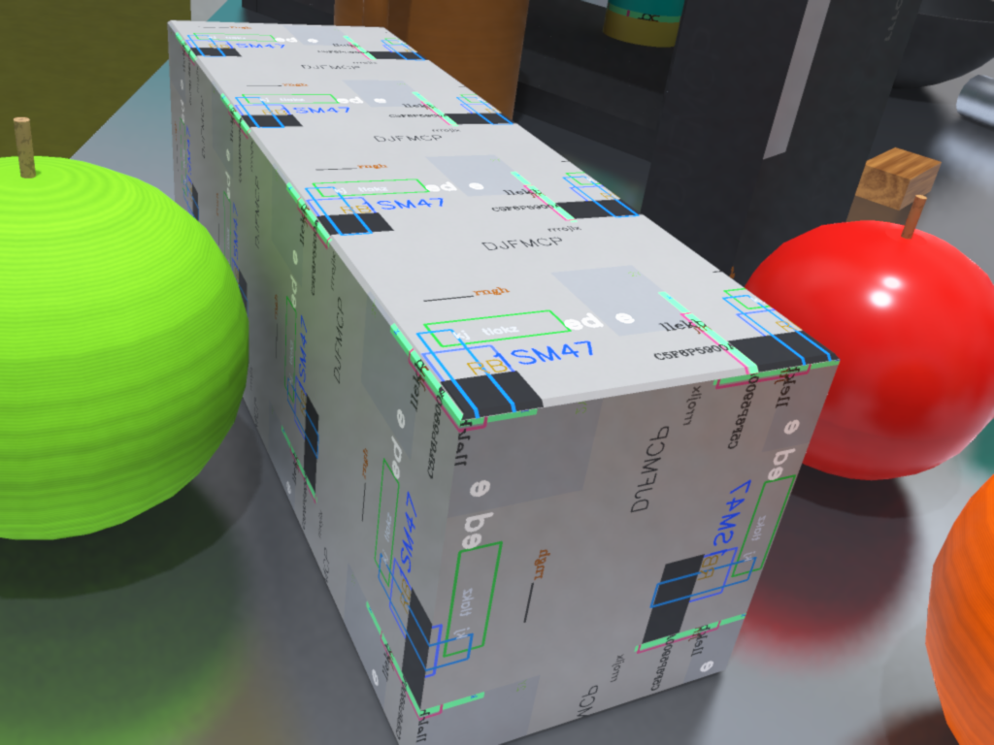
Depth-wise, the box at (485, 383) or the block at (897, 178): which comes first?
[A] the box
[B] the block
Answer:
[A]
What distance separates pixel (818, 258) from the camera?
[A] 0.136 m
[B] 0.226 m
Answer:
[B]
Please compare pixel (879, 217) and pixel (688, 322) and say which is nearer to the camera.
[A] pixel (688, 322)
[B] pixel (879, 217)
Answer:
[A]
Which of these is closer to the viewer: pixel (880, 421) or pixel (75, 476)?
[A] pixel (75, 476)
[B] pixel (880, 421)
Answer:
[A]
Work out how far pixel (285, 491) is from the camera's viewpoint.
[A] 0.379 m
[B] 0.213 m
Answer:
[B]
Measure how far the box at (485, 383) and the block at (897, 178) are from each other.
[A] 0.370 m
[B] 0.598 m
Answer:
[A]
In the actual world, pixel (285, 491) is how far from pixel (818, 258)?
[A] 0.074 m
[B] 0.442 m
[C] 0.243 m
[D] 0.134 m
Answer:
[D]
